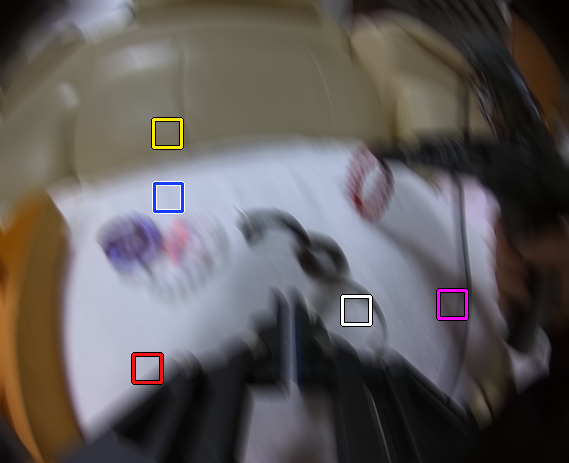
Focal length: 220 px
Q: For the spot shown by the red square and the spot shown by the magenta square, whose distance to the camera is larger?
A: The spot shown by the magenta square.
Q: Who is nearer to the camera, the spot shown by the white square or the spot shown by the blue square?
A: The spot shown by the white square.
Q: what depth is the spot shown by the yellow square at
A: 262 mm.
